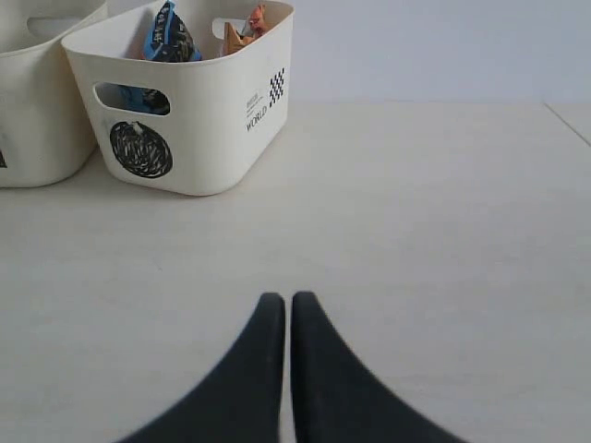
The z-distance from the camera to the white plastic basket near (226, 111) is 42 cm.
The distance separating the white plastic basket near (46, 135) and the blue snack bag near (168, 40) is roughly 16 cm.
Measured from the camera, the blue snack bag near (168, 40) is 50 cm away.
